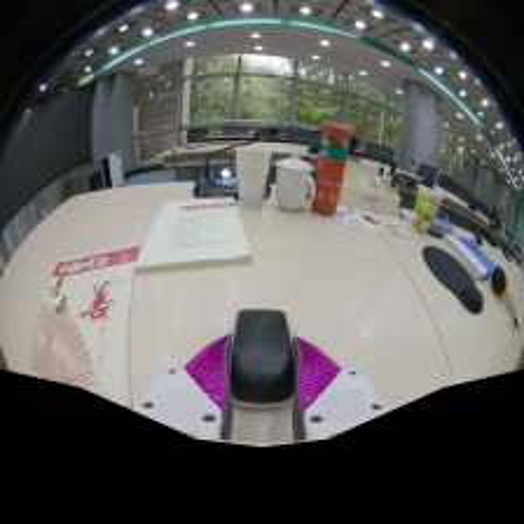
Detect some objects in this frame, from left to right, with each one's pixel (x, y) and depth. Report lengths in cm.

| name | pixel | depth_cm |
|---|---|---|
| white paper booklet | [195, 232] | 35.0 |
| white paper cup | [253, 160] | 39.2 |
| white mug | [295, 185] | 41.9 |
| red bottle | [331, 164] | 39.5 |
| sticker sheet | [356, 218] | 47.5 |
| beige box | [361, 188] | 53.6 |
| green and white cup | [429, 202] | 39.0 |

